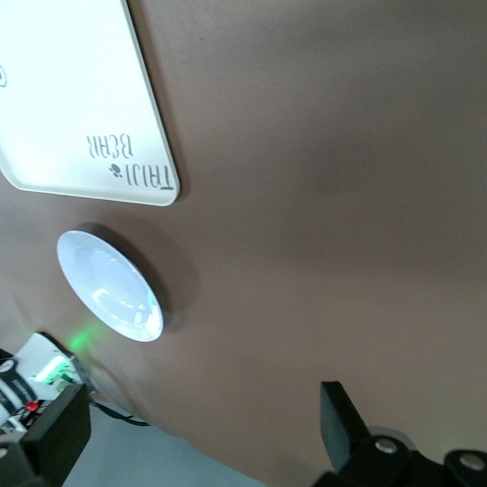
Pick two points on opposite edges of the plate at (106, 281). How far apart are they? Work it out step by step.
True size ≈ 21.8 cm
Opposite edges: (60, 236), (159, 335)
Apparent size = √((159 − 60)² + (335 − 236)²) = 140 px
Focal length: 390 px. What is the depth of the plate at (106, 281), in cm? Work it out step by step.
Depth = focal length × true size ÷ apparent size = 390 × 21.8 ÷ 140 = 60.7 cm
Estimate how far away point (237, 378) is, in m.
0.63
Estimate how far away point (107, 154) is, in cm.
48.5
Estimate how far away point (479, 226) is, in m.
0.30
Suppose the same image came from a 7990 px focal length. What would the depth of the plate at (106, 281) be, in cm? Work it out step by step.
Depth = focal length × true size ÷ apparent size = 7990 × 21.8 ÷ 140 = 1244.2 cm
